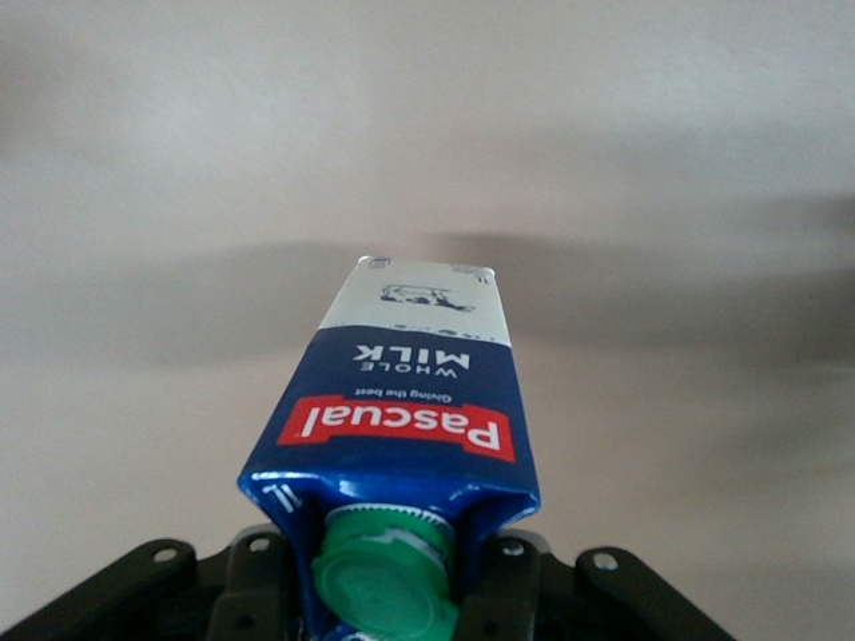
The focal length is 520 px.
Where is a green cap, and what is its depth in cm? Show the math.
Pixel: (381, 566)
Endpoints: (313, 572), (448, 572)
Span in the image = 448 - 313 = 135 px
Real span ~ 2.9 cm
Depth = focal length * real span / span in the image = 520 * 2.9 / 135 = 11.2 cm
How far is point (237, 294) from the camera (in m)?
0.410
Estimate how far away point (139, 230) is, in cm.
39.1
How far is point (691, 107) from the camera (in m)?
0.365
